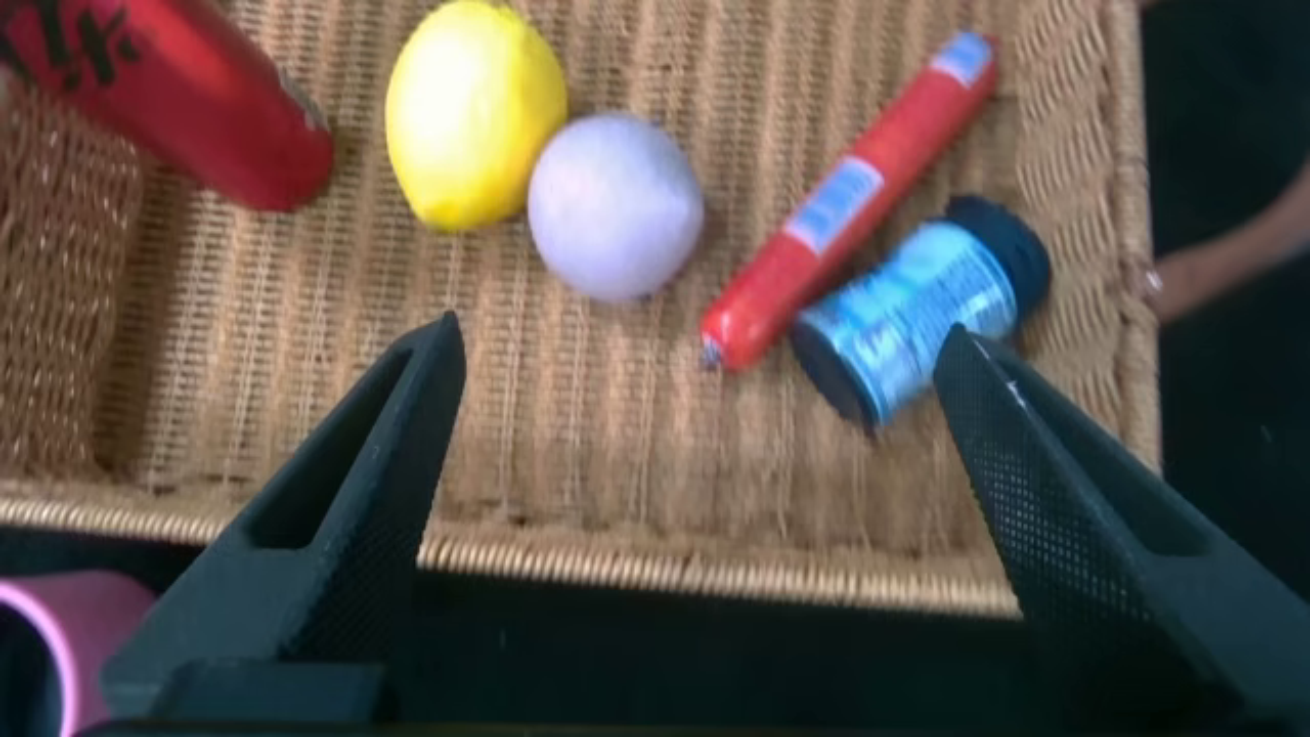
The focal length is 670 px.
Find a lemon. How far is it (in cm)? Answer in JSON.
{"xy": [475, 93], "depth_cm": 23.2}
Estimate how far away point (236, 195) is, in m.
0.269
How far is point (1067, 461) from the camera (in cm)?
8.8
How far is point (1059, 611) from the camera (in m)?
0.087
